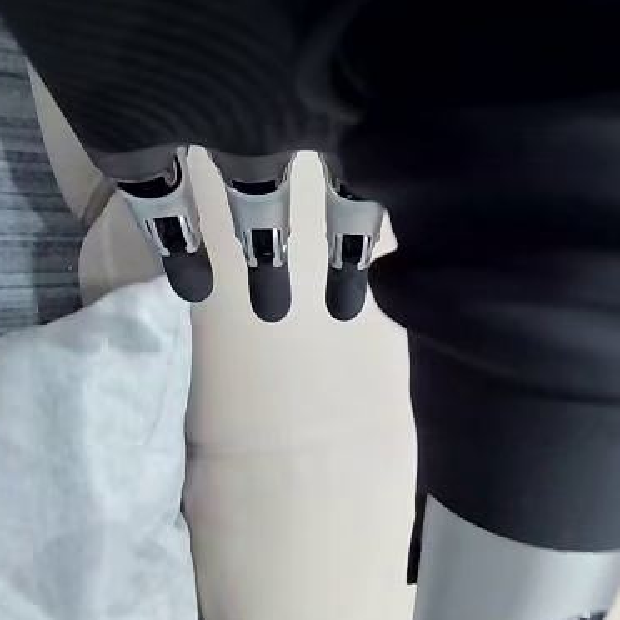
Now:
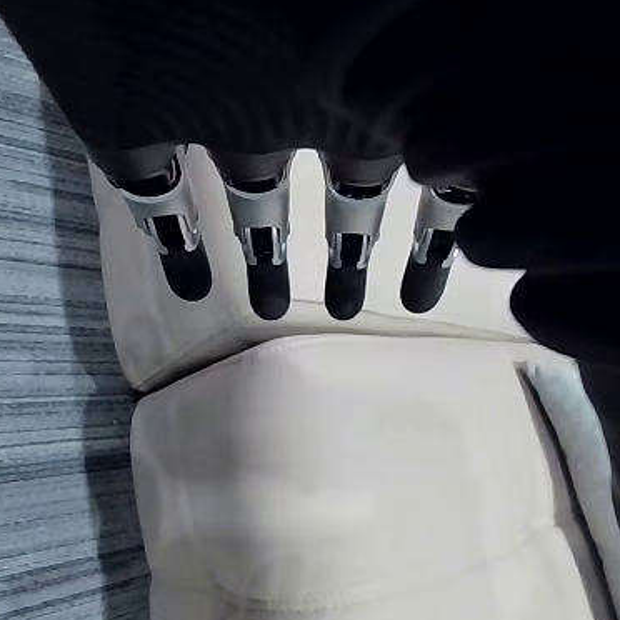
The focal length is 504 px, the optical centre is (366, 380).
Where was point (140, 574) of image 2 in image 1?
hidden
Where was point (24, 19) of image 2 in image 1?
on the gripper
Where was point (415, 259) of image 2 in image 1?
moved
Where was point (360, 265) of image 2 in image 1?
on the gripper
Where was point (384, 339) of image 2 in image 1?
hidden
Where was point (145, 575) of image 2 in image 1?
hidden
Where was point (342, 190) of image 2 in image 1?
on the gripper
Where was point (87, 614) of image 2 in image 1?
hidden
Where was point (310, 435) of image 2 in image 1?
hidden
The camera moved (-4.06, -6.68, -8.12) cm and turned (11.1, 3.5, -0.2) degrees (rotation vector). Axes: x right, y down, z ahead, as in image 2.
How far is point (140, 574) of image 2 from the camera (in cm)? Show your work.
Same point in image 1: hidden, so can't triangulate
Estimated depth ≈ 62.2 cm
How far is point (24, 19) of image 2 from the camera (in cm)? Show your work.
Same point in image 1: it moves with the camera, so can't triangulate
Estimated depth ≈ 6.0 cm
